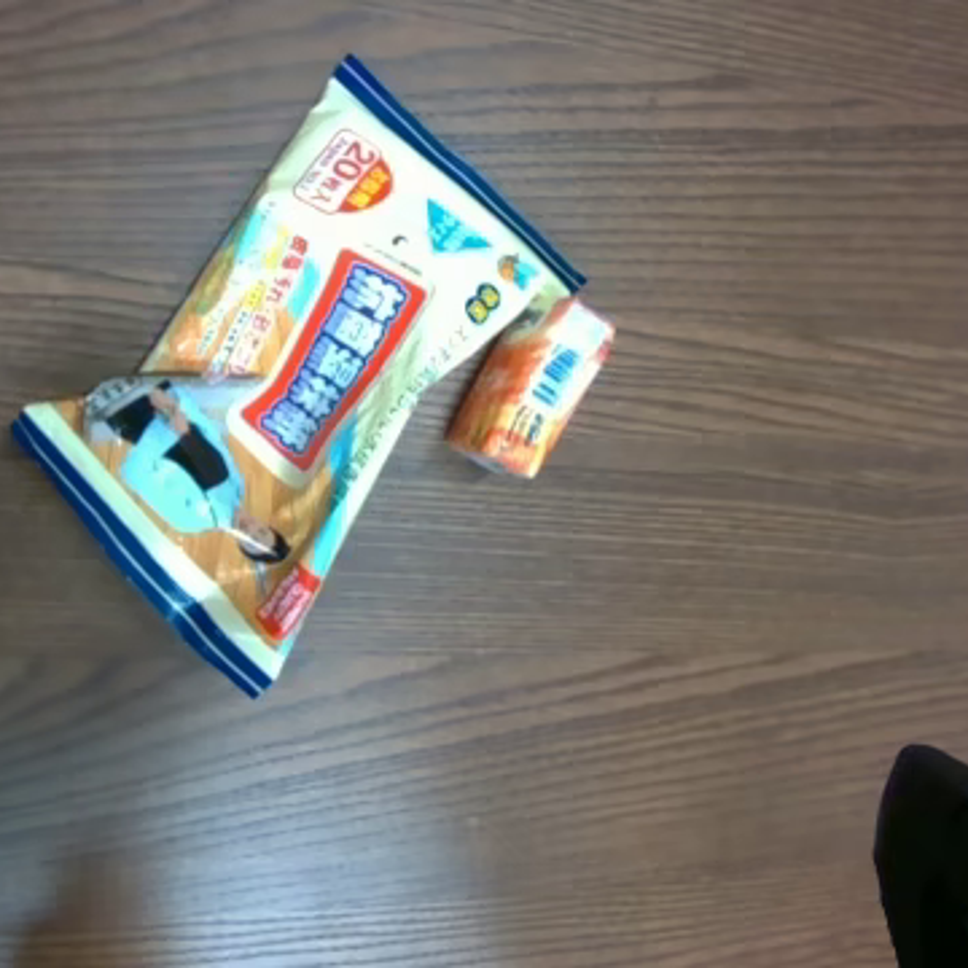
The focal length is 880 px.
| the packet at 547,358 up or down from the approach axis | Down. |
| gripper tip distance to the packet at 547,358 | 28.1 cm. |
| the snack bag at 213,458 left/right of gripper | Left. |
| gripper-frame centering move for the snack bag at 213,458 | Left by 7.1 cm; down by 6.3 cm. |
